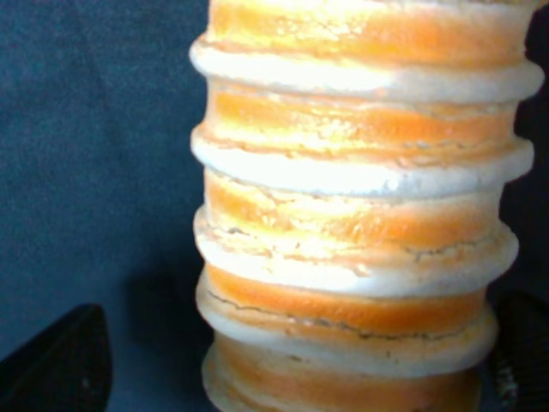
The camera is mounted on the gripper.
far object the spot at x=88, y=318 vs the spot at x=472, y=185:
the spot at x=88, y=318
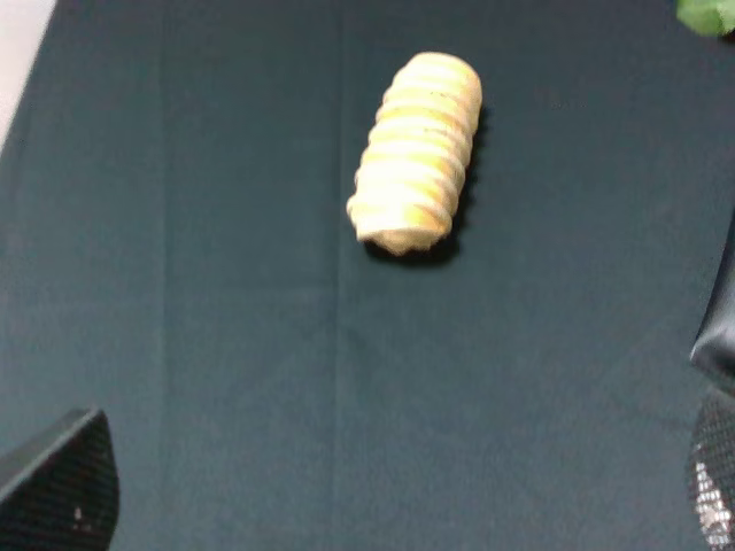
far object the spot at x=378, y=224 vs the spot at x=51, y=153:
the spot at x=51, y=153
